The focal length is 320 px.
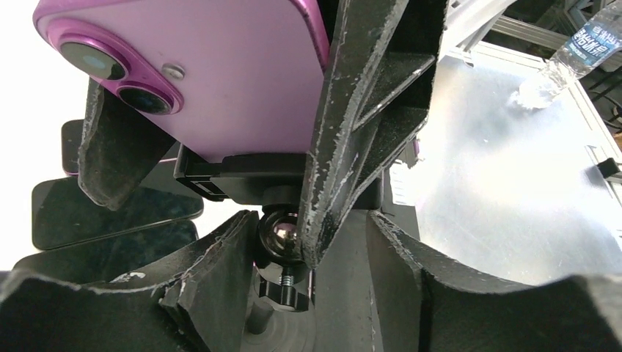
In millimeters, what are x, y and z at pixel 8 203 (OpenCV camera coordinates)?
(-285, 23, 292)

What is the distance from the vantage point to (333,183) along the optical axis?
3.14 inches

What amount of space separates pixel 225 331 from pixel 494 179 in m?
0.463

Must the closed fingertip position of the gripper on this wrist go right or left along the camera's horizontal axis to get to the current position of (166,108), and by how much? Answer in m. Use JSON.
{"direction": "left", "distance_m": 0.047}

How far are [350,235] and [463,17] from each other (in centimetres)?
25.6

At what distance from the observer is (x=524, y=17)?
1.770 m

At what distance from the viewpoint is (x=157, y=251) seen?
0.299m

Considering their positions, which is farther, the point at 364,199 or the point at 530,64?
the point at 530,64

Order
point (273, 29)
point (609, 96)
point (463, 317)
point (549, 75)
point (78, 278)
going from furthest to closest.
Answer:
point (609, 96) → point (549, 75) → point (78, 278) → point (273, 29) → point (463, 317)

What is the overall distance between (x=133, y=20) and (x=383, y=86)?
0.227 feet

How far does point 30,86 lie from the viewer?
357 millimetres

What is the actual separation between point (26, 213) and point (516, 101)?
0.708 m

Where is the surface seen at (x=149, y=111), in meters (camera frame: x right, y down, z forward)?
(-0.055, -0.022, 0.106)

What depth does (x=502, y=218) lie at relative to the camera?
42.5cm

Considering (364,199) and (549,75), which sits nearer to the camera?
(364,199)

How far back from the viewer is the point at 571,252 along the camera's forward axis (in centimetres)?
42.4

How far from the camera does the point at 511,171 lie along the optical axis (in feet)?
1.556

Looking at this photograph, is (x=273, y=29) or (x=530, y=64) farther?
(x=530, y=64)

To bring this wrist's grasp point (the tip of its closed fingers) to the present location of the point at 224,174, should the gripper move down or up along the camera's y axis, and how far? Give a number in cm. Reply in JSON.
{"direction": "up", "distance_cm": 2.0}

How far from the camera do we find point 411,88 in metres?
0.117

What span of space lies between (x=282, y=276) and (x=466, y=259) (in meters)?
0.329

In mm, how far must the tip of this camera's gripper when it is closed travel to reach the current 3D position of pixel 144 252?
222

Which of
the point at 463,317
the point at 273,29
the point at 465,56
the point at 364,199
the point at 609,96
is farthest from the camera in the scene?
the point at 609,96

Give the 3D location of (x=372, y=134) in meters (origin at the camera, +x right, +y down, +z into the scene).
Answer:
(0.020, -0.015, 0.109)

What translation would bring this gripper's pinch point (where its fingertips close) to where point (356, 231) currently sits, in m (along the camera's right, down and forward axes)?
(0.049, 0.041, 0.214)

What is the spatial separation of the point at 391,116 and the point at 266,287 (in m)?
0.079

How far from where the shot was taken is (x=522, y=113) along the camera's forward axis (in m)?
0.554
